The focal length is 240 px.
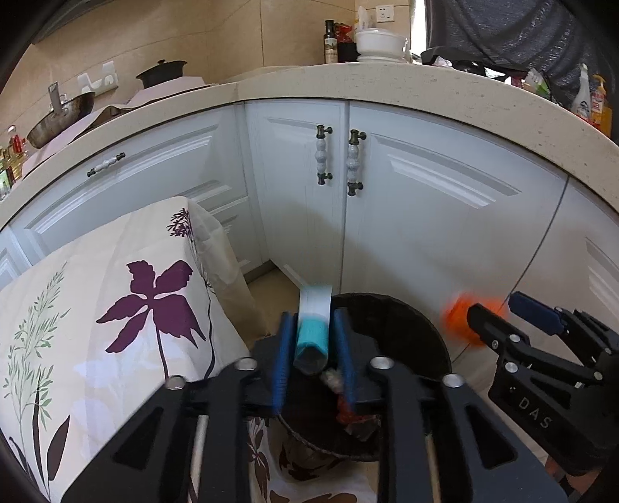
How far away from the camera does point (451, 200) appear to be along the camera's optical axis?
0.916 ft

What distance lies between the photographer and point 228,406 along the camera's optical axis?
0.06 m

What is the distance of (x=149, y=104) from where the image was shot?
405 millimetres

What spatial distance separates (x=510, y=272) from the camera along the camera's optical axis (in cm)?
24.0

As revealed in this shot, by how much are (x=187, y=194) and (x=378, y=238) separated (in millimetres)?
548

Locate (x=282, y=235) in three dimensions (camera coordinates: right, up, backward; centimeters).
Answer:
(-10.0, 7.9, -76.9)

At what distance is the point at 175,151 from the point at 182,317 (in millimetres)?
561

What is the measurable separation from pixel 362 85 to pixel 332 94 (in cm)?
6.7

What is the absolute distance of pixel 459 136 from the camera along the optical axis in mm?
220

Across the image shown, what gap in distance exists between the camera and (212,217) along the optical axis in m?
0.47

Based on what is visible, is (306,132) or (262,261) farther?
(262,261)

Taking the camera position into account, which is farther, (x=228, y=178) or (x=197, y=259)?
(x=228, y=178)

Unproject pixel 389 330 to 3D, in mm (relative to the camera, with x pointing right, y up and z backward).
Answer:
(140, -129, -405)

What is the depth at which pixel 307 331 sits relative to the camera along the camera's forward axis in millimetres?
104

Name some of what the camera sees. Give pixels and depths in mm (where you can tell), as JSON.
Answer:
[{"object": "orange bag", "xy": [457, 313]}, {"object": "beige counter", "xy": [426, 85], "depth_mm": 195}, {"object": "floral cloth", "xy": [97, 310]}, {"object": "black round bin", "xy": [391, 329], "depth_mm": 402}]

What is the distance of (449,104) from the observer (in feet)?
0.62

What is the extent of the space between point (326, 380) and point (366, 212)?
0.31 metres

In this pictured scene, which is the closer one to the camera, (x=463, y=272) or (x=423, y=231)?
(x=463, y=272)
